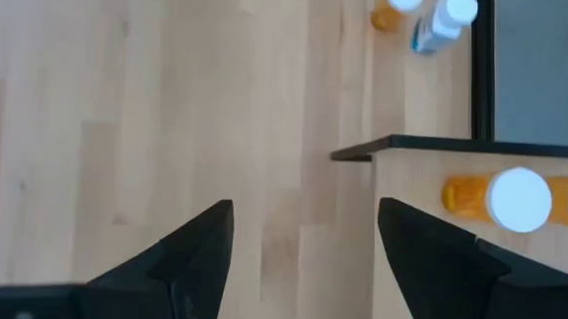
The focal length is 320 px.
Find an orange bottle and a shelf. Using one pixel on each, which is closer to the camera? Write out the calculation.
Orange bottle: at (502, 197), depth ~ 21.7 cm
Shelf: at (458, 168), depth ~ 28.3 cm
Depths: 21.7 < 28.3
Answer: orange bottle
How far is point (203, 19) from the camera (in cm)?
42.1
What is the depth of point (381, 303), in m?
0.27
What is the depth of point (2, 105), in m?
0.39
